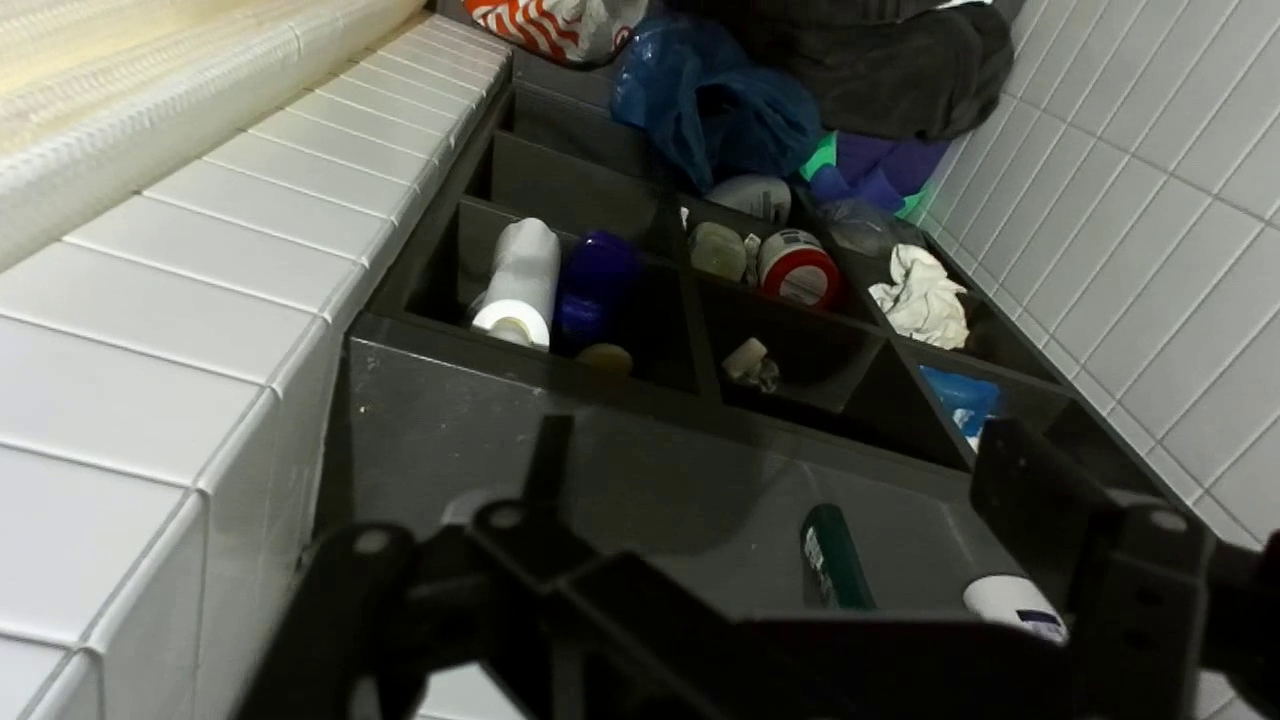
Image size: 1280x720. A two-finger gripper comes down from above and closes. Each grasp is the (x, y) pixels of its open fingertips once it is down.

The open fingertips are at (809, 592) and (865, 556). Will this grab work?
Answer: Yes

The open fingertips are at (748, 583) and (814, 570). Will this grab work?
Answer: No

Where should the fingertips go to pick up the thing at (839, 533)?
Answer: [[804, 576], [871, 561]]

